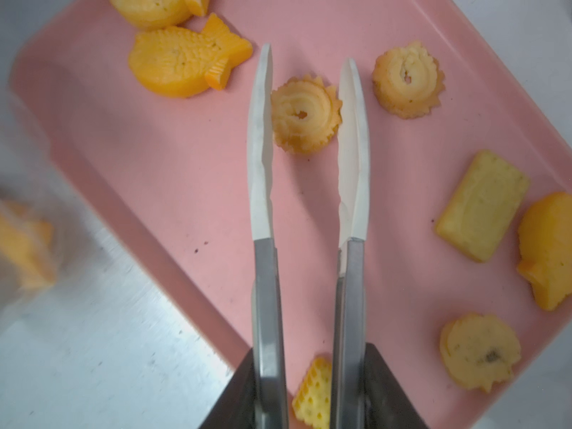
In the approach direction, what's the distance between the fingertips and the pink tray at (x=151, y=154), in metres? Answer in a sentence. Ignoring sideways offset, the pink tray at (x=151, y=154) is ahead of the fingertips along the tool axis by 0.081 metres.
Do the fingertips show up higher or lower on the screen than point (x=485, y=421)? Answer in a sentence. The fingertips are higher in the picture.
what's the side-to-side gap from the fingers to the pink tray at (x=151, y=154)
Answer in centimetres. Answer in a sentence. To line the gripper up with the pink tray at (x=151, y=154), it needs to move 8.9 centimetres to the left.
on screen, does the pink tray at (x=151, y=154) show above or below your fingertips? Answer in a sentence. The pink tray at (x=151, y=154) appears above the fingertips in the camera image.
